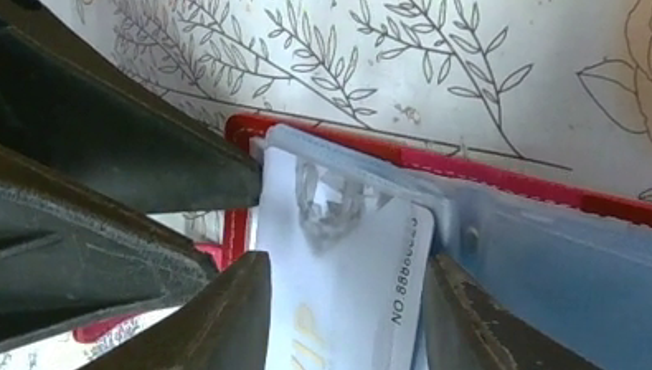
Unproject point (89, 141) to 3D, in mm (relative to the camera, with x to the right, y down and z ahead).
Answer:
(-62, -11, 189)

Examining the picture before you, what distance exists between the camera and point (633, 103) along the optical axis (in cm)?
12.4

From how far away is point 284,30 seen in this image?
178 millimetres

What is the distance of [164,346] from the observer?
0.09 meters

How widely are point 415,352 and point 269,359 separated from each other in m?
0.05

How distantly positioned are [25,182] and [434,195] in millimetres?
85

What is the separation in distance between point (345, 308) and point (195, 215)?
0.06 meters

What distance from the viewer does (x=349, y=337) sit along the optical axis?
172 millimetres

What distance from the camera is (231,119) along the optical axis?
0.641 feet

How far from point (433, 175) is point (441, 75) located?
21mm

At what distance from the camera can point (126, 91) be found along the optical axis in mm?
180

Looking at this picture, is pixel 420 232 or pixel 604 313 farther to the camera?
pixel 420 232

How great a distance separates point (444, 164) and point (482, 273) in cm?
2.4

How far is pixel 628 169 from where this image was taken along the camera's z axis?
12.6cm

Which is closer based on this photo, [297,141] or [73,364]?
[297,141]

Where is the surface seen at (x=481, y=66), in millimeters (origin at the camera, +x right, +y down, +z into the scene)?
(31, -24, 143)

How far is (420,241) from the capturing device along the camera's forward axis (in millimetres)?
153

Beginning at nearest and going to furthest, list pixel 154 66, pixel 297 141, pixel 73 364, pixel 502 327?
pixel 502 327 < pixel 297 141 < pixel 154 66 < pixel 73 364

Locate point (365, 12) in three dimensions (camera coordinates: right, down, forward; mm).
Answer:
(9, -39, 160)

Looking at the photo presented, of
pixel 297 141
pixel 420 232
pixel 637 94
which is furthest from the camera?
pixel 297 141

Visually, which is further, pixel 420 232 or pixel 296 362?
pixel 296 362

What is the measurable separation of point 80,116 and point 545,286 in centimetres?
12.2

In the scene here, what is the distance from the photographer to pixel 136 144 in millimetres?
185
